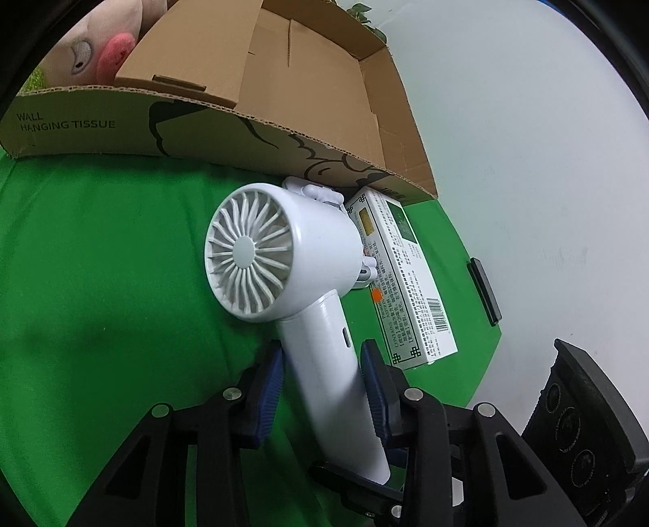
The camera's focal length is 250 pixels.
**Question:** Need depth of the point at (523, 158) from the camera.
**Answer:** about 0.457 m

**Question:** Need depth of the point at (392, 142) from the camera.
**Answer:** about 0.329 m

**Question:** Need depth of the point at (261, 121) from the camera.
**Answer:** about 0.128 m

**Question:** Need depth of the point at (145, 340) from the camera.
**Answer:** about 0.100 m

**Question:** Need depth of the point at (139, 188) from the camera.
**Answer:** about 0.124 m

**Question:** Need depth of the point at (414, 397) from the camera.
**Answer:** about 0.076 m

